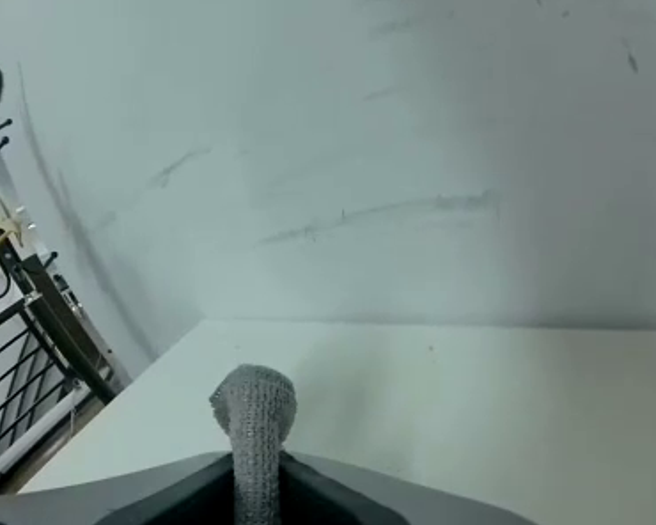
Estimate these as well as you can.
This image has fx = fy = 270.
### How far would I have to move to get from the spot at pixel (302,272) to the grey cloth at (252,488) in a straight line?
About 12.0 inches apart.

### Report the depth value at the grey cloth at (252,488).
It's about 2.6 inches away.

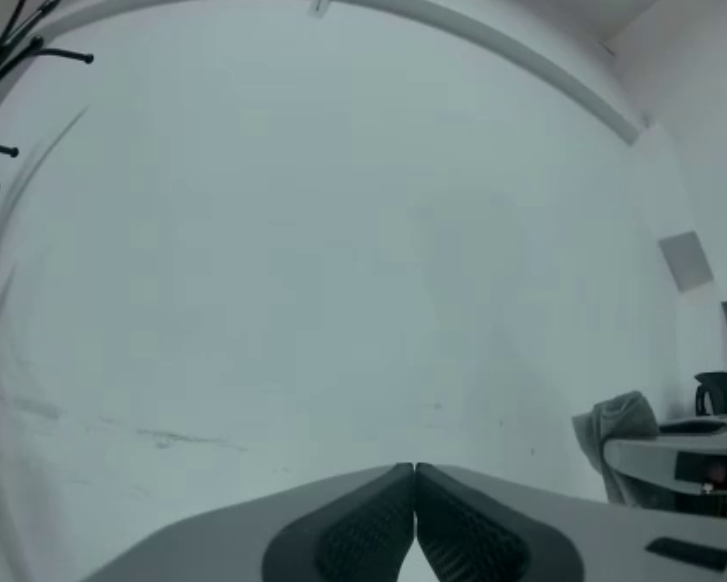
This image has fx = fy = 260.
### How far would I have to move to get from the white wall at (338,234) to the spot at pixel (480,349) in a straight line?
About 11.1 inches apart.

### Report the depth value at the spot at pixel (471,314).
It's about 15.5 inches away.

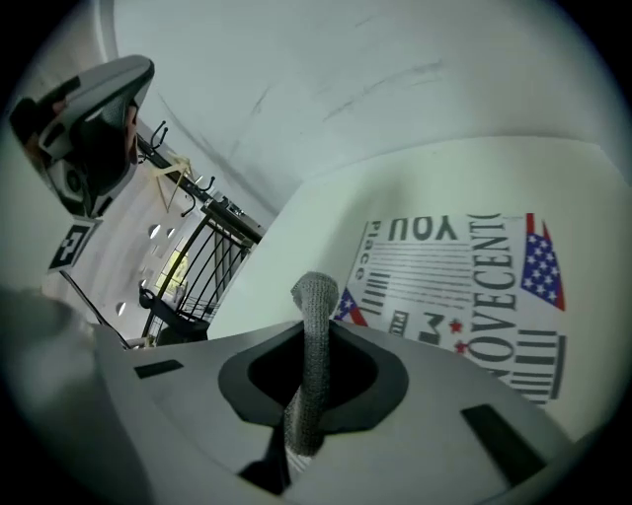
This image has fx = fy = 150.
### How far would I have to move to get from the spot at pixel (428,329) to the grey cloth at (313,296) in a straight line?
About 3.1 inches apart.

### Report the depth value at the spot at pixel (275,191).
It's about 26.8 inches away.

